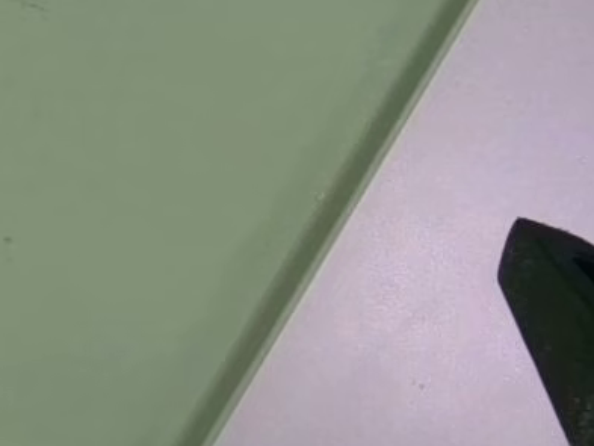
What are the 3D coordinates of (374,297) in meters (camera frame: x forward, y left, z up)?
(0.331, -0.023, -0.024)

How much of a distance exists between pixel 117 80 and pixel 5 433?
120mm

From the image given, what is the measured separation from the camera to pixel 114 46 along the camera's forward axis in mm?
323

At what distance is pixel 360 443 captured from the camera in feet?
1.045

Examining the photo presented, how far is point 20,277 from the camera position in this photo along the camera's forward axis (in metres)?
0.296

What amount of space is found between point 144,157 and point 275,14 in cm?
6.9

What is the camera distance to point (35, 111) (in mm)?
310

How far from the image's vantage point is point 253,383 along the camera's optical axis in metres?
0.313

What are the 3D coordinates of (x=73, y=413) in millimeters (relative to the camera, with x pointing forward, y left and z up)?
(291, 68, -59)

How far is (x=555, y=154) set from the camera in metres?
0.363

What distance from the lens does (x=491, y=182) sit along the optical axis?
0.353m

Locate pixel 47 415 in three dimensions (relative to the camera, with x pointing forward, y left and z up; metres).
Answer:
(0.289, 0.076, -0.059)

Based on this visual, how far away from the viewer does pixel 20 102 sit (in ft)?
1.013

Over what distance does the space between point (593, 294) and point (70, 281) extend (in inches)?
8.34

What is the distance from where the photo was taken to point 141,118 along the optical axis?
0.320 metres

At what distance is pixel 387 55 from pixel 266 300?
0.096m
